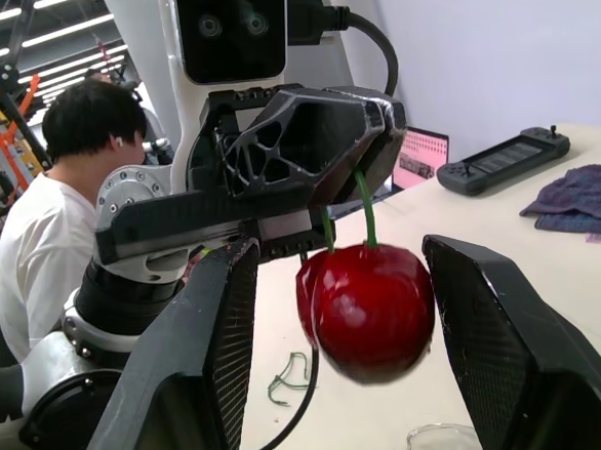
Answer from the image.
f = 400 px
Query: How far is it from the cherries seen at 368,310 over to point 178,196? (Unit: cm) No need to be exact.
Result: 8 cm
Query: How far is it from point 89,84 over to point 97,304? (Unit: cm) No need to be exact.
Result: 79 cm
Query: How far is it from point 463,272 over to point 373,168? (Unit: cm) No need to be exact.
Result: 3 cm
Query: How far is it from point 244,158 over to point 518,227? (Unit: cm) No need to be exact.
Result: 50 cm
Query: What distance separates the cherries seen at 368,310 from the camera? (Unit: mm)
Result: 82 mm
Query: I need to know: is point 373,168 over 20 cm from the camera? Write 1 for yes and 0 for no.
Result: 0
